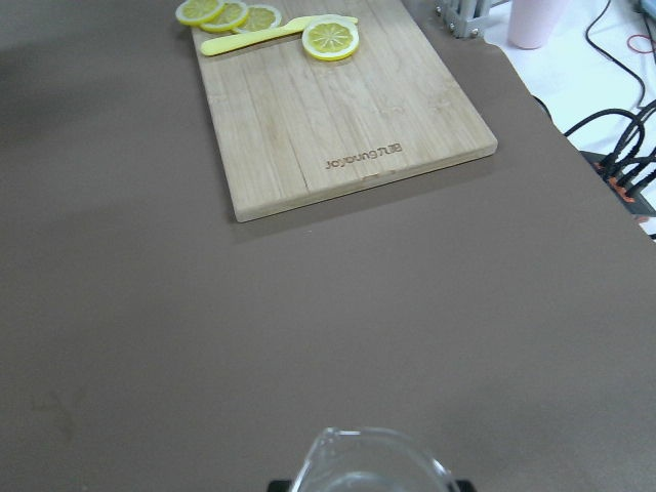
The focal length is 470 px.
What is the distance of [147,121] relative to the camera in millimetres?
477

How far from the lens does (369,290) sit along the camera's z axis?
1.199 feet

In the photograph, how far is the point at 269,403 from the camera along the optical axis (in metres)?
0.32

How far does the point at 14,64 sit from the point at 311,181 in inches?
15.68

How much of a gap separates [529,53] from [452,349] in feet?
1.70

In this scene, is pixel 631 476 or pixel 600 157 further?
pixel 600 157

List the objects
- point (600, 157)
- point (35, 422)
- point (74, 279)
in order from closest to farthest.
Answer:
point (35, 422), point (74, 279), point (600, 157)

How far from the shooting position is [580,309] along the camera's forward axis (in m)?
0.35

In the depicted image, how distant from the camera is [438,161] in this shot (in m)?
0.41

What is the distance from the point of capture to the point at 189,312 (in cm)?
36.2

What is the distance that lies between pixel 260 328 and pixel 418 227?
0.15 m

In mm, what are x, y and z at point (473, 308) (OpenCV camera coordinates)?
(108, 48, 354)

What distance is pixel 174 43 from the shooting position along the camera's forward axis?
545 mm

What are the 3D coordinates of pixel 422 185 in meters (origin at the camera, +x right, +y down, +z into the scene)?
(0.083, -0.053, 0.419)

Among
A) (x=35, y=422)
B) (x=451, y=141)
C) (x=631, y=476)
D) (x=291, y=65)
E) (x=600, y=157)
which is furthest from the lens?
(x=600, y=157)

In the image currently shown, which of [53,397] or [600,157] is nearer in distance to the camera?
[53,397]

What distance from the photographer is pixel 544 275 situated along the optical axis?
366 millimetres

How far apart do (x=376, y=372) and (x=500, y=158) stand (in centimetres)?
23.1

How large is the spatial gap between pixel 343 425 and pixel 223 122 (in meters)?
0.29

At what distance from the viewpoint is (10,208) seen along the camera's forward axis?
1.390 ft

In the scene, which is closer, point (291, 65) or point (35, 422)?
point (35, 422)

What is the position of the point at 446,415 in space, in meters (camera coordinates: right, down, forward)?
(0.078, 0.113, 0.314)

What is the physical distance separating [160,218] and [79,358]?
0.13m
